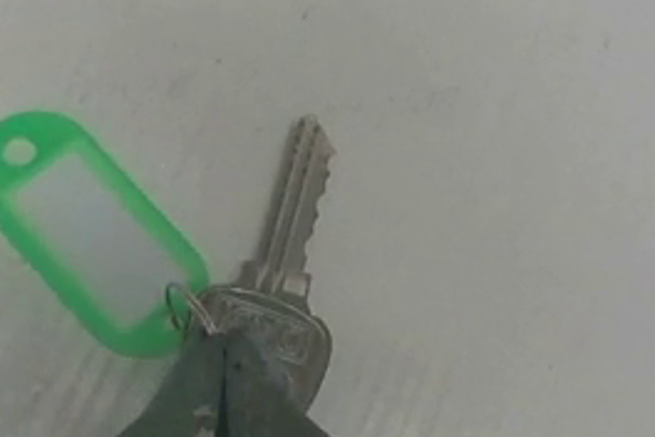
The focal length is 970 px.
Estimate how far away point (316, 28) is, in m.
0.17
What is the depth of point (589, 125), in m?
0.17
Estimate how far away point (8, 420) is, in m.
0.16
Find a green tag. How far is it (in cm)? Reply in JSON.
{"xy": [68, 207], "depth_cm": 16.4}
